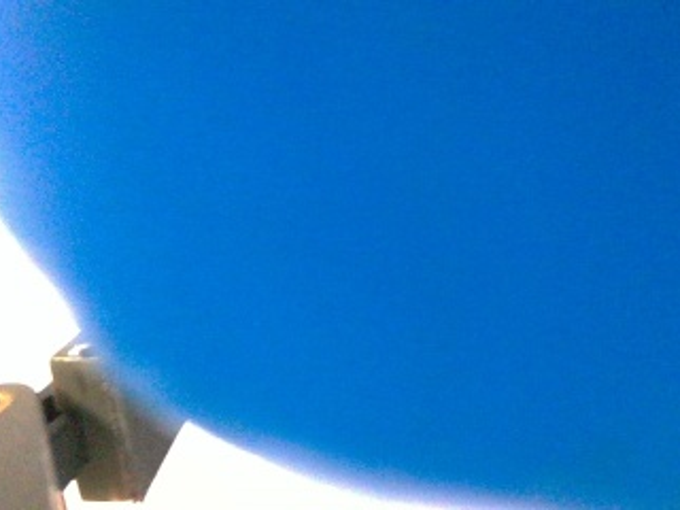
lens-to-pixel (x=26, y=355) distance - 171mm.
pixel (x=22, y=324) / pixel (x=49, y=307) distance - 10mm.
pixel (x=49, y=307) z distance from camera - 184mm.
